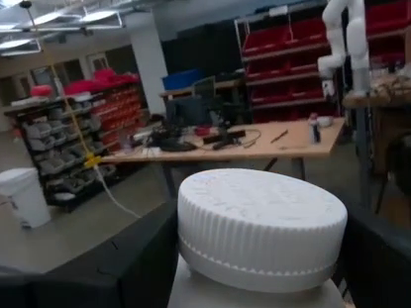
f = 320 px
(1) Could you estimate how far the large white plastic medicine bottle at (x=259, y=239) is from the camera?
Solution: 7 cm
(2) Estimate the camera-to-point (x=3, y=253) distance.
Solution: 287 cm
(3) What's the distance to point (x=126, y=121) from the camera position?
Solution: 405 cm
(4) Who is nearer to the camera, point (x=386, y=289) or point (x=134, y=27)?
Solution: Point (x=386, y=289)
